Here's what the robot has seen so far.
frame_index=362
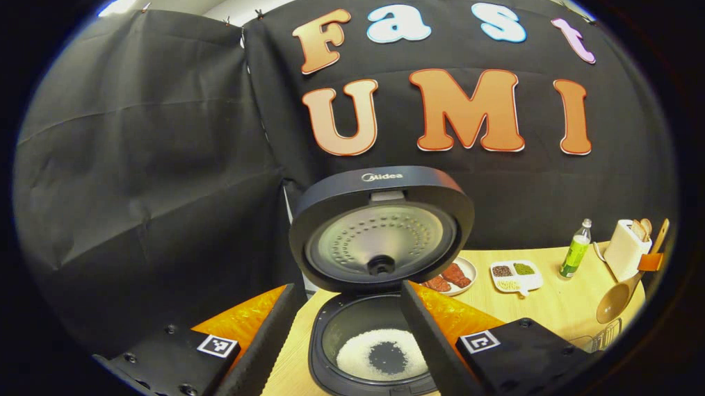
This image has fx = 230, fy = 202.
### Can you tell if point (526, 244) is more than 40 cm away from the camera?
Yes.

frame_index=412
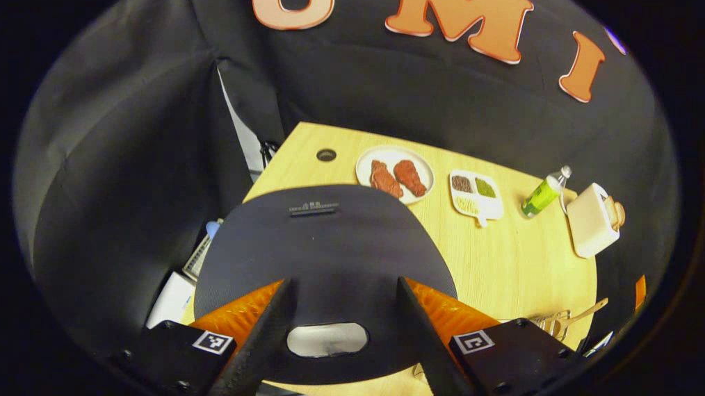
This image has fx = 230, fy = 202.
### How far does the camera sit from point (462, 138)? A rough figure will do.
Around 62 cm.

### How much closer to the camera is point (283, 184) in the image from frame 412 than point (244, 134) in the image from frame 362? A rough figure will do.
29 cm.

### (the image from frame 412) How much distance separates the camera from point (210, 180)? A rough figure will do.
Around 92 cm.

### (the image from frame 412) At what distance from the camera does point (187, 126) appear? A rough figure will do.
Around 62 cm.

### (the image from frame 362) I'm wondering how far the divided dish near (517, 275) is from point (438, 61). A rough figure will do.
Around 79 cm.

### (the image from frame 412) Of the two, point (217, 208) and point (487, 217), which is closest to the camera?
Point (487, 217).

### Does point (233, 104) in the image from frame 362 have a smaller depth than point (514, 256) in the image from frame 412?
No.

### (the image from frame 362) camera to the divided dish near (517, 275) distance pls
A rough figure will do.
Around 47 cm.

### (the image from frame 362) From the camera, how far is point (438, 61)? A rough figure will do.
Around 55 cm.

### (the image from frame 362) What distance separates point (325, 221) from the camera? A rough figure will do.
Around 23 cm.

